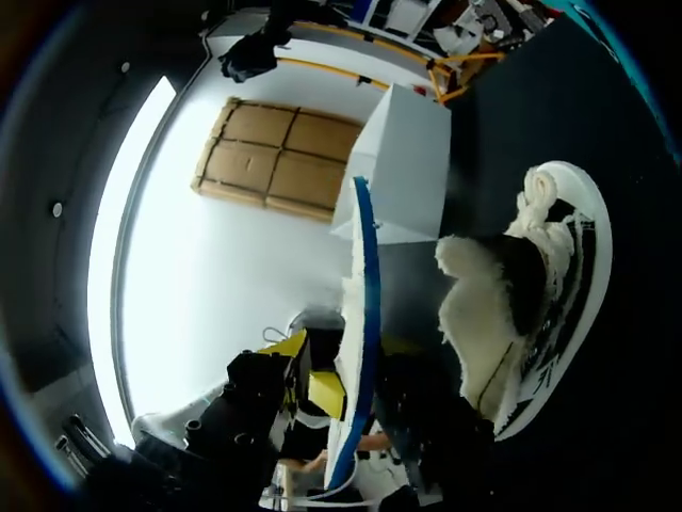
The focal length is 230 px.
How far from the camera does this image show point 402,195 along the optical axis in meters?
0.35

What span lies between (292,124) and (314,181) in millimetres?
499

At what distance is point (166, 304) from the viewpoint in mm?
1300

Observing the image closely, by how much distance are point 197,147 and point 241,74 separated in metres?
0.71

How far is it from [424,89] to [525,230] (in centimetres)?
226.3

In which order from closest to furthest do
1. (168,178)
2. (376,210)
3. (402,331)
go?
(376,210)
(402,331)
(168,178)

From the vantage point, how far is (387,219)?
0.34m

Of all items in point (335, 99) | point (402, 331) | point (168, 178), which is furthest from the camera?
point (335, 99)

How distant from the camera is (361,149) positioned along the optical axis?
2.206 ft

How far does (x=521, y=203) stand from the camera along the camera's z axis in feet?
0.45

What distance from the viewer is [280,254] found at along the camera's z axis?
1.49m

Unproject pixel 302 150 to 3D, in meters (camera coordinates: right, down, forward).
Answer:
(-0.272, -0.703, 1.423)

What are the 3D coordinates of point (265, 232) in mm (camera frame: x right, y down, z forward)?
(-515, -147, 1473)

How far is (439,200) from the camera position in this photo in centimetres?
36.4

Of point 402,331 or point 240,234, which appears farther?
point 240,234

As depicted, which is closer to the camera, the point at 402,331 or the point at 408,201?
the point at 408,201

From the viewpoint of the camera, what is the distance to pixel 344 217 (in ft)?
2.24

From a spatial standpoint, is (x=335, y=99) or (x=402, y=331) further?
(x=335, y=99)

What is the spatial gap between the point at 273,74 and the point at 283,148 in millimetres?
932

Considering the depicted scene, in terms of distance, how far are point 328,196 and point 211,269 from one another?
954 millimetres

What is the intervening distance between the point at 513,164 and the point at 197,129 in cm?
204.3

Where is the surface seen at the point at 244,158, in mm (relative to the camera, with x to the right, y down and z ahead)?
(-671, -657, 1361)

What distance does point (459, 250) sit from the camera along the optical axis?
10.8 centimetres
